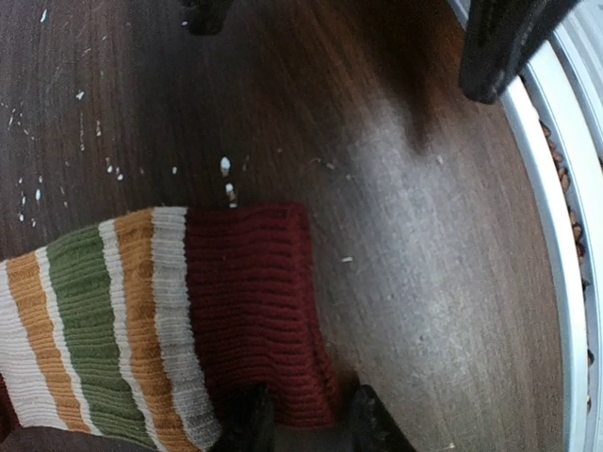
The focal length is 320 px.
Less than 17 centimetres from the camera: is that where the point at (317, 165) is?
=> yes
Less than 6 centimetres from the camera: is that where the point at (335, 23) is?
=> no
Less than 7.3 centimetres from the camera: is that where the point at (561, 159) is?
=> no
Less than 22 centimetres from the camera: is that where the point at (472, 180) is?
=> yes
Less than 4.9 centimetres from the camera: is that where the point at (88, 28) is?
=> no
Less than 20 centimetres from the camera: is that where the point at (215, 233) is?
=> yes
